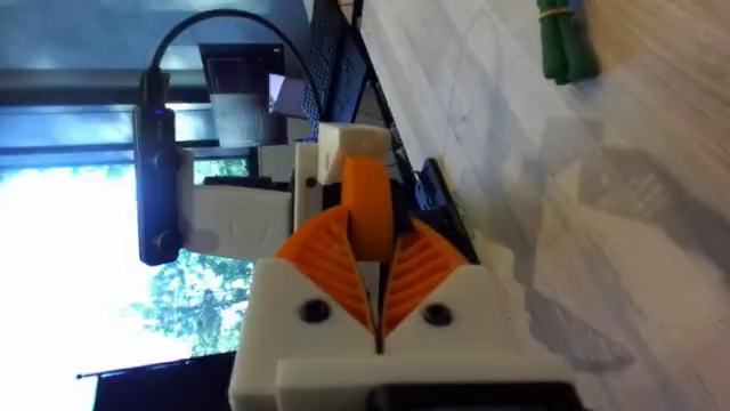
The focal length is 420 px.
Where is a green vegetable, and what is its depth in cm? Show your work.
Pixel: (567, 46)
Edge pixels: (541, 43), (586, 39)
Size in the image = sqrt((586 - 541)^2 + (43 - 39)^2) = 45 px
Physical size: about 2.8 cm
Distance from the camera = focal length * physical size / size in the image = 420 * 2.8 / 45 = 26.1 cm
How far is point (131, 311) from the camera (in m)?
3.172
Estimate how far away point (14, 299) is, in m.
3.007
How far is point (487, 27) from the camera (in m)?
0.392
